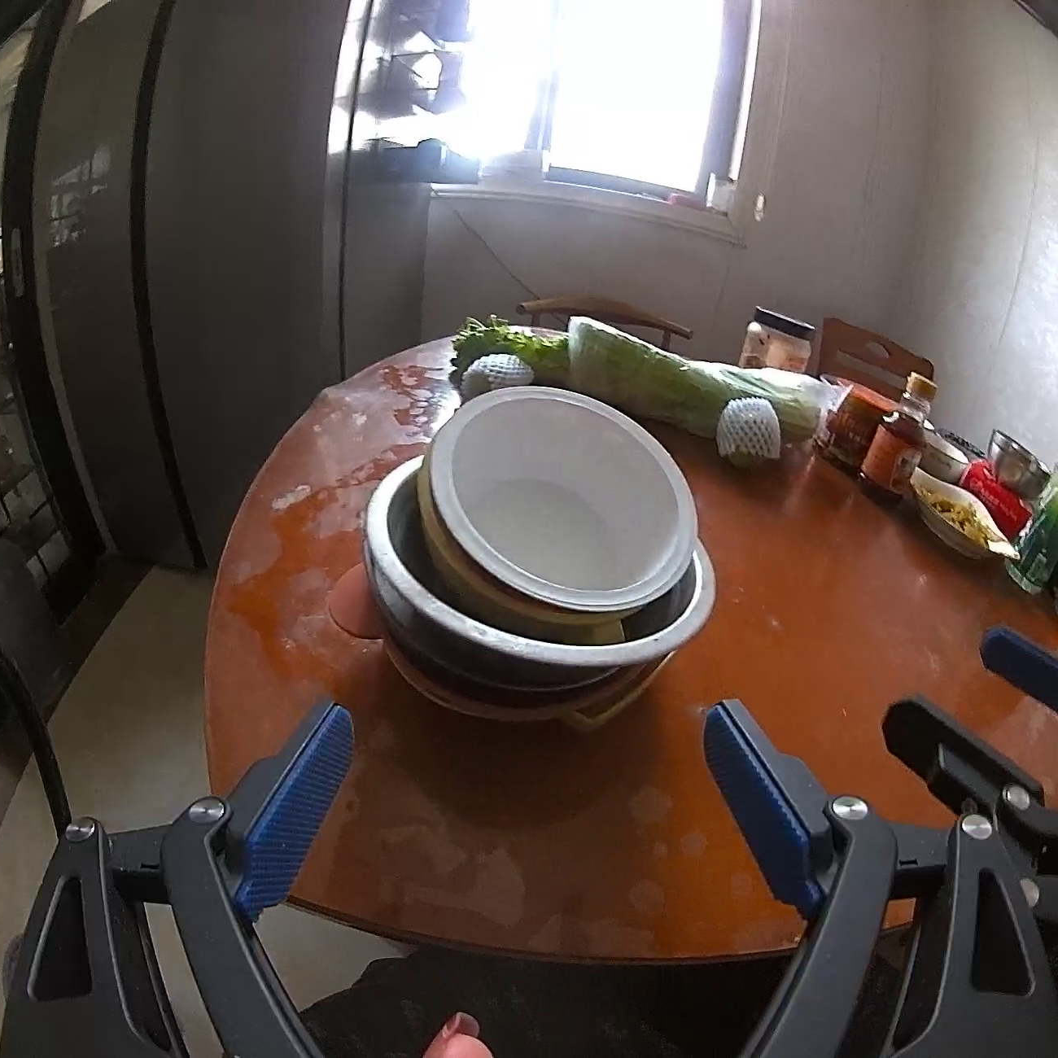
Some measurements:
Depth from the camera, the metal bowl at x=456, y=627 as reference: is the white bowl at x=562, y=505 closer or farther? farther
Is the white bowl at x=562, y=505 too wide for a parallel gripper with a 9.9in stroke? no
To move the yellowish bowl at x=473, y=587 onto the spot where the white bowl at x=562, y=505 is, which way and how far in camera left/right, up/down and forward/back? right by 1.4in, up by 1.5in, forward by 2.7in
